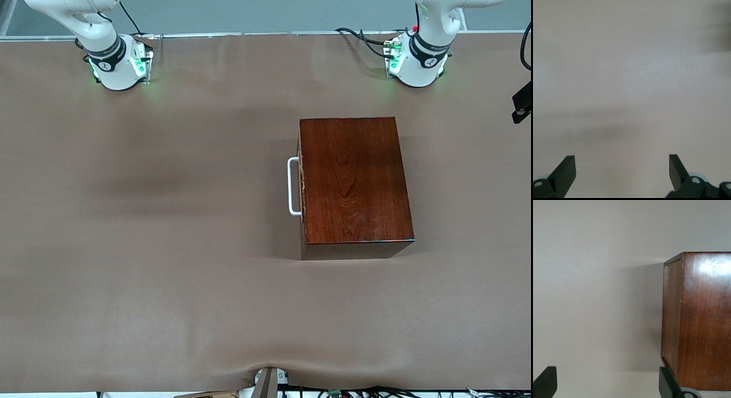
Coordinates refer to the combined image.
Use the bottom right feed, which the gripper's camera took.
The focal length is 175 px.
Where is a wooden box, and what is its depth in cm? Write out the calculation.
Position in the image: (712, 321)
Edges: (711, 252), (711, 390)
Apparent span = 390 − 252 = 138 px
Physical span ≈ 33.9 cm
Distance = focal length × physical span / apparent span = 175 × 33.9 / 138 = 43.0 cm
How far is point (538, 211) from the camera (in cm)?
60.0
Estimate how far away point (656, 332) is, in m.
0.64
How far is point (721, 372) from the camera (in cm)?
43.2
